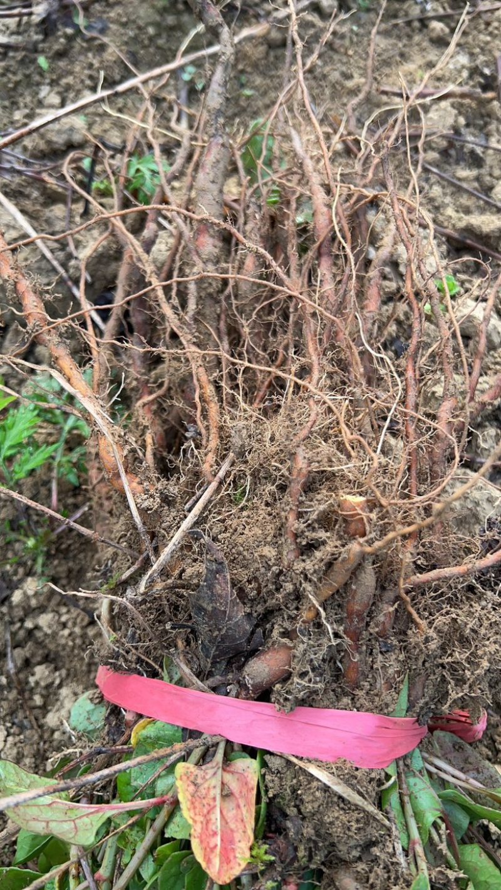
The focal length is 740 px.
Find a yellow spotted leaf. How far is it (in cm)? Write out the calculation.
Location: (218, 812)
Edges: (220, 744), (225, 883)
Size in pixels = √((225 − 220)² + (883 − 744)²) = 139 px
Real size ≈ 7.0 cm
Depth = focal length × real size / size in pixels = 740 × 7.0 / 139 = 37.3 cm
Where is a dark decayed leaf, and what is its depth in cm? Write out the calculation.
Location: (218, 610)
Edges: (200, 531), (225, 658)
Size in pixels = √((225 − 200)² + (658 − 531)²) = 129 px
Real size ≈ 7.0 cm
Depth = focal length × real size / size in pixels = 740 × 7.0 / 129 = 40.2 cm
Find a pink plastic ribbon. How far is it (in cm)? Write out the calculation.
Location: (267, 721)
Edges: (101, 692), (412, 748)
Size in pixels = √((412 − 101)² + (748 − 692)²) = 316 px
Real size ≈ 16.7 cm
Depth = focal length × real size / size in pixels = 740 × 16.7 / 316 = 39.1 cm
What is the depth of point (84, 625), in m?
0.549
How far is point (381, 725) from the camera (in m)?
0.388
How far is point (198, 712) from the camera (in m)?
0.396
